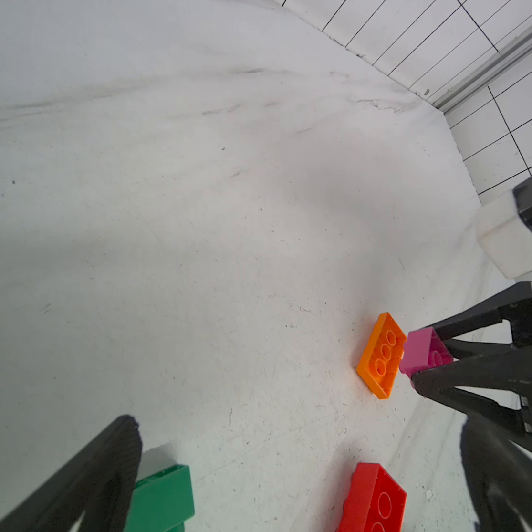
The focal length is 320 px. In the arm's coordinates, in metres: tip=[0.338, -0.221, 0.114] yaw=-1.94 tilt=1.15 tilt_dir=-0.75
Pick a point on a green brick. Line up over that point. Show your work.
Green brick: at (163, 499)
Where the gripper would land: (171, 439)
Error right in the picture ≈ -0.004 m
Error up in the picture ≈ -0.021 m
Picture right, in the arm's axes = (cos(yaw), sin(yaw)) = (cos(-1.94), sin(-1.94)) = (-0.361, -0.933)
Picture up, in the arm's axes = (-sin(yaw), cos(yaw)) = (0.933, -0.361)
Move = error right × picture right + error up × picture up = -0.004 × (-0.361, -0.933) + (-0.021) × (0.933, -0.361) = (-0.018, 0.011) m
Target = tip + move = (0.338, -0.221) + (-0.018, 0.011) = (0.320, -0.210) m
Length of the move = √((-0.018)² + 0.011²) = 0.021 m
Lined up to begin with (within 0.02 m)? 0.021 ≥ 0.02, so no
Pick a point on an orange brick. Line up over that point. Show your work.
Orange brick: at (381, 355)
Where the gripper would land: (171, 439)
Error right in the picture ≈ 0.161 m
Error up in the picture ≈ 0.061 m
Picture right, in the arm's axes = (cos(yaw), sin(yaw)) = (cos(-1.94), sin(-1.94)) = (-0.361, -0.933)
Picture up, in the arm's axes = (-sin(yaw), cos(yaw)) = (0.933, -0.361)
Move = error right × picture right + error up × picture up = 0.161 × (-0.361, -0.933) + 0.061 × (0.933, -0.361) = (-0.001, -0.172) m
Target = tip + move = (0.338, -0.221) + (-0.001, -0.172) = (0.337, -0.393) m
Length of the move = √((-0.001)² + (-0.172)²) = 0.172 m
Lined up to begin with (within 0.02 m)? 0.172 ≥ 0.02, so no
